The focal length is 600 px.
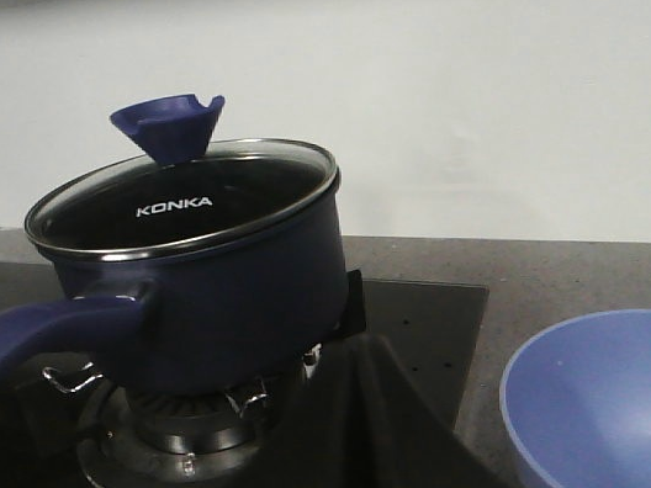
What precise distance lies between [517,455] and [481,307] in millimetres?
229

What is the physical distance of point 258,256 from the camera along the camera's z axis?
0.283 meters

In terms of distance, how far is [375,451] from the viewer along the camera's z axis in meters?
0.080

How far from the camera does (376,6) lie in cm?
53.1

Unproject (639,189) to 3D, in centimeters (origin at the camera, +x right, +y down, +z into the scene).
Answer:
(28.2, -4.9, 53.0)

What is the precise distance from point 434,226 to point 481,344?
19.8 centimetres

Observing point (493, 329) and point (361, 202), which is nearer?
point (493, 329)

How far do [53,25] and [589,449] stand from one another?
61.5 centimetres

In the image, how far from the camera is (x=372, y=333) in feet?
1.471

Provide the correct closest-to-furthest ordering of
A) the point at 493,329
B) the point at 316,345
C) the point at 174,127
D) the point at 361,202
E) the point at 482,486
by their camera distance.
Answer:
the point at 482,486 → the point at 174,127 → the point at 316,345 → the point at 493,329 → the point at 361,202

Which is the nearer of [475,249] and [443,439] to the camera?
[443,439]

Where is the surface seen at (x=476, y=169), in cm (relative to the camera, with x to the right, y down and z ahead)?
(14.4, -7.1, 56.5)

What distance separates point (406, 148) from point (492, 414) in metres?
0.292

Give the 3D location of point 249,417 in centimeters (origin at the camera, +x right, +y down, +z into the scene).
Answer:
(-4.0, 9.1, 32.5)

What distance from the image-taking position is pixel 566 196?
1.809 feet

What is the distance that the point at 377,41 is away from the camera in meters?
0.542

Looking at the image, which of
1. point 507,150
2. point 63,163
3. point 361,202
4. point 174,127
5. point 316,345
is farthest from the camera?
point 63,163

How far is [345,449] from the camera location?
0.261 ft

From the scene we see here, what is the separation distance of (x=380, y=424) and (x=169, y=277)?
20.3 centimetres

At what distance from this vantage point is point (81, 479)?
353 mm

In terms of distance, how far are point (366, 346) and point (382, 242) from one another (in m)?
0.496

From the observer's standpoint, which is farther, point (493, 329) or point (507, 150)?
point (507, 150)

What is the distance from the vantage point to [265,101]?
598mm
